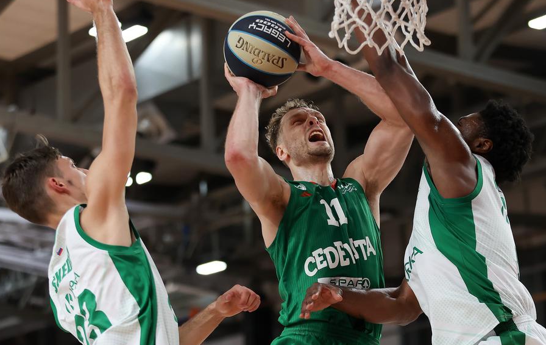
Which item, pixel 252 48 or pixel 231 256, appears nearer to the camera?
pixel 252 48

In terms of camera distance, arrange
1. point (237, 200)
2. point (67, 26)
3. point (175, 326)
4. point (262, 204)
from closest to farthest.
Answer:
point (175, 326)
point (262, 204)
point (67, 26)
point (237, 200)

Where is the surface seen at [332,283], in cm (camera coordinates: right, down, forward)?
(31, 58, 561)

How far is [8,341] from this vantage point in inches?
1149

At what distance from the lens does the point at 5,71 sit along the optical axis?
58.3ft

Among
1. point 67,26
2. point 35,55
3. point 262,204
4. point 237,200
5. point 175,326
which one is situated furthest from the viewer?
point 237,200

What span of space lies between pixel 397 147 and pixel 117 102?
78.6 inches

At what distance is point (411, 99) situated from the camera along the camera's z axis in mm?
5086

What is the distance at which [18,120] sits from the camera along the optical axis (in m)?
13.2

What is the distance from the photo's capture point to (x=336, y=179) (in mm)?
6113

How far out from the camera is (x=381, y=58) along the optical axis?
17.3ft

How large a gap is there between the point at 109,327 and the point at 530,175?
13.4 meters

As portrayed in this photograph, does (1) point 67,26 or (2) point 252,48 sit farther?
(1) point 67,26

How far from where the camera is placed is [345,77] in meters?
5.77

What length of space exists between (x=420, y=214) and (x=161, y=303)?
1330 millimetres

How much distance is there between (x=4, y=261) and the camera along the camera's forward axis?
20.0m

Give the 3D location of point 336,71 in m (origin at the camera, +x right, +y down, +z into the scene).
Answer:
(0.34, -0.54, 5.77)

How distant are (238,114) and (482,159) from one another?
4.07 feet

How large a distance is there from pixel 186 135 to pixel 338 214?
543 inches

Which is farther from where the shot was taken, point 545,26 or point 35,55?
point 35,55

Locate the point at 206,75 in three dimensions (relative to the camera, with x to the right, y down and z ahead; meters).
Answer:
(-0.92, -1.35, 15.12)

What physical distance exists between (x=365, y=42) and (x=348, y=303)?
1.30m

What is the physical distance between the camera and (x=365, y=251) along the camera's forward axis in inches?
226
